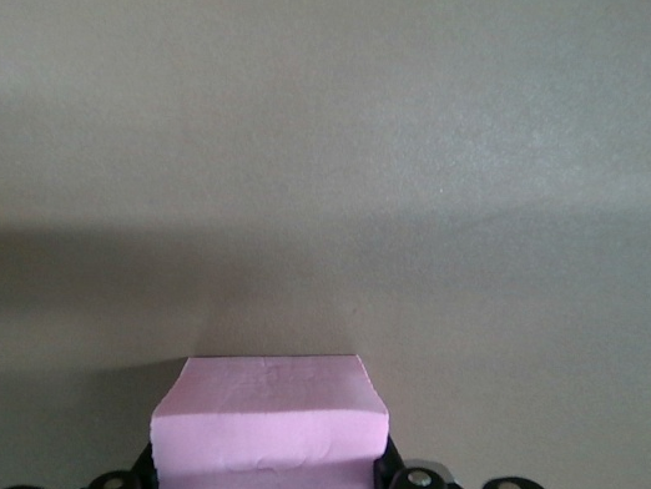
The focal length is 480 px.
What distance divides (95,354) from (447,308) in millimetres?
130

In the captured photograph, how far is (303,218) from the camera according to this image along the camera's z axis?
0.172m

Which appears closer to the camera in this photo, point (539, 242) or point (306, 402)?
point (306, 402)

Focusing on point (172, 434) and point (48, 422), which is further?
point (48, 422)

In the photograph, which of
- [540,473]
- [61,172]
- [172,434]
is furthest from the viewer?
[540,473]

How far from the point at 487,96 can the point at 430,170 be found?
0.033 m

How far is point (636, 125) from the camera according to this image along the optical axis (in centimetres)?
18.3

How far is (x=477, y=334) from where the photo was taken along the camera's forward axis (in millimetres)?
183

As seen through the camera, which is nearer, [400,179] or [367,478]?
[367,478]

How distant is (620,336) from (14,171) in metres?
0.233

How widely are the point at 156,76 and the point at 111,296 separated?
0.079m

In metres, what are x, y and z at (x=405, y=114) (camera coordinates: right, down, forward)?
(0.029, -0.047, 0.175)

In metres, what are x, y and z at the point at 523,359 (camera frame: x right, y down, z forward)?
(0.076, 0.044, 0.186)

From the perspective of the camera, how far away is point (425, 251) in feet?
0.586

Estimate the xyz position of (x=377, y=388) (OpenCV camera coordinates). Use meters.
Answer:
(0.019, 0.054, 0.181)

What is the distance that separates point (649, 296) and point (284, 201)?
144 millimetres

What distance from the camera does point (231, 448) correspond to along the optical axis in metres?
0.115

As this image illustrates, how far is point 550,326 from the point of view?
0.186 metres

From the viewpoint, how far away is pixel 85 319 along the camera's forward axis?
0.556 ft

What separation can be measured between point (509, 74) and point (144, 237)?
0.144m

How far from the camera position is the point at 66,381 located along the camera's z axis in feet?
0.560

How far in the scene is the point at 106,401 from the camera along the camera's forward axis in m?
0.172

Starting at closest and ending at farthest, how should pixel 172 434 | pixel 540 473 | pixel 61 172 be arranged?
pixel 172 434
pixel 61 172
pixel 540 473
